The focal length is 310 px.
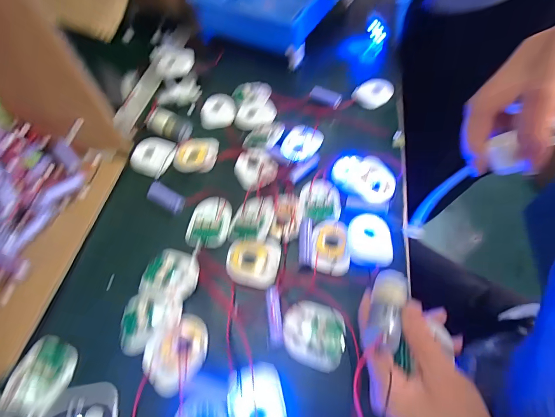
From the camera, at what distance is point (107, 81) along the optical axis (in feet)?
1.65

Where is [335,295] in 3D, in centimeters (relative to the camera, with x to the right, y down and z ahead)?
(5.9, 9.0, 31.5)

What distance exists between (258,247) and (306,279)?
63mm

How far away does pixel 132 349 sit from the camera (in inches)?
11.27

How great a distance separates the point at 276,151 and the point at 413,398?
316 mm

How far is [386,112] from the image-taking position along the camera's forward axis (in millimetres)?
482

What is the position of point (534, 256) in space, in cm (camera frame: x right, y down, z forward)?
(90.3, 16.7, 107.4)

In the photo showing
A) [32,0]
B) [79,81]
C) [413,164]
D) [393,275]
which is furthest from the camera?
[413,164]

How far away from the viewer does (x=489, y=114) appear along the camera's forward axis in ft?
0.67

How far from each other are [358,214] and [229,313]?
0.18 m

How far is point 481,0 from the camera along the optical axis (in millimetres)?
441

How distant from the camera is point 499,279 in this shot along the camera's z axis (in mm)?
1135

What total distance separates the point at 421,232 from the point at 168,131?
14.57 inches

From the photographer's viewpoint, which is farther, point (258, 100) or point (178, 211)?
point (258, 100)

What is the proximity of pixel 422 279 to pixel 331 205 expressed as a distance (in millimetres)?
293

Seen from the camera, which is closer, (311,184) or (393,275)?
(393,275)

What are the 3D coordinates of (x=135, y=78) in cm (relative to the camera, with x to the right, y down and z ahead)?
(-24.4, -22.2, 52.3)

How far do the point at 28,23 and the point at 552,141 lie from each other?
445 millimetres

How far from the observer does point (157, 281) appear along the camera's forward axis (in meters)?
0.32

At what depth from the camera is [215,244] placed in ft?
1.15

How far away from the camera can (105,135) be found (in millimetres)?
418

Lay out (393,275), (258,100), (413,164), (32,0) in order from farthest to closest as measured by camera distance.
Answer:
(413,164), (258,100), (32,0), (393,275)

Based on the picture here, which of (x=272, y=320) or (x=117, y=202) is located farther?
(x=117, y=202)
